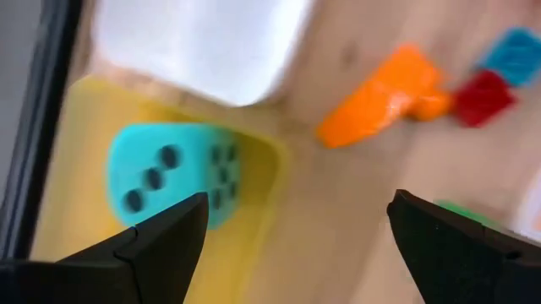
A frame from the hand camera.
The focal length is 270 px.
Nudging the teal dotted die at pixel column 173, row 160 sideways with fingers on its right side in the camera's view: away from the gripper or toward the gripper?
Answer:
away from the gripper
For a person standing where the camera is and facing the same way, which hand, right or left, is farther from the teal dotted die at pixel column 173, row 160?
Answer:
right
